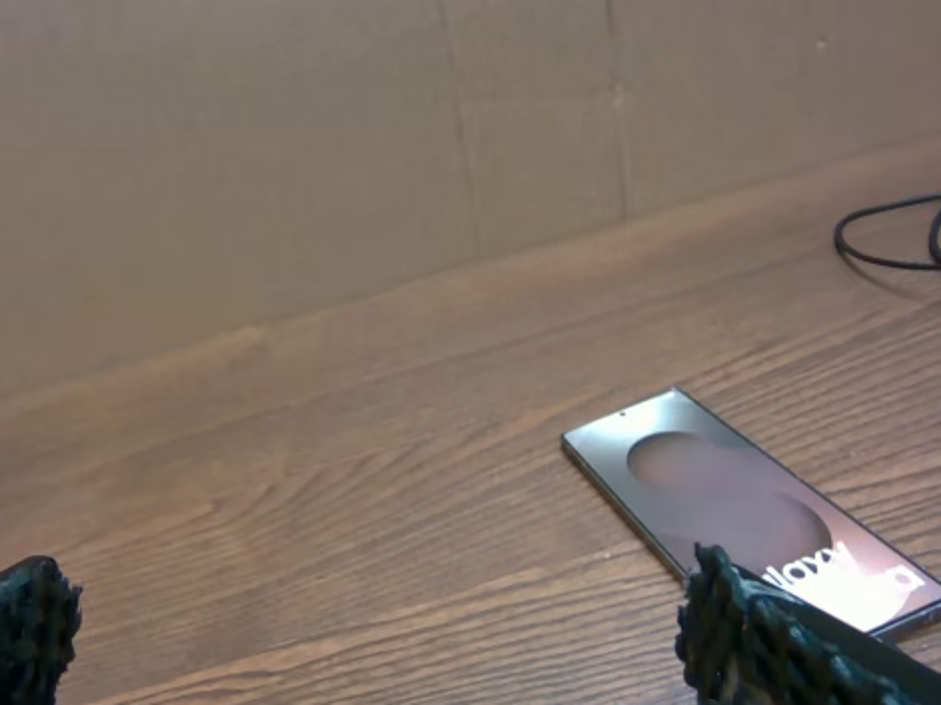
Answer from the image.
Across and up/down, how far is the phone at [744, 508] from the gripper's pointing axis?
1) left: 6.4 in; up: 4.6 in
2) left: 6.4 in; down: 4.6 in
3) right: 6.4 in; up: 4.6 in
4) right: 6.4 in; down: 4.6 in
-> 4
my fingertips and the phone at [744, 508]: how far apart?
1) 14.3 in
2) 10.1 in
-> 2
